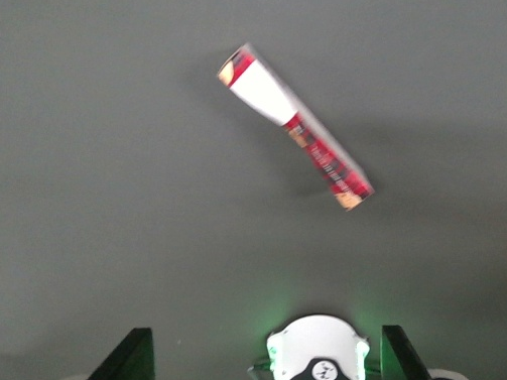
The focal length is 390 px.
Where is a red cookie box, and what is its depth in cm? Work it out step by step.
Location: (295, 127)
Edges: (230, 57), (366, 197)
Apparent size = sqrt((366 - 230)^2 + (197 - 57)^2) = 195 px
True size: about 25.1 cm
Distance from the camera = focal length * true size / apparent size = 390 * 25.1 / 195 = 50.2 cm
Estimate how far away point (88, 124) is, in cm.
54.0
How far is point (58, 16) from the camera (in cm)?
47.5
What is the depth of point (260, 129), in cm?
53.9
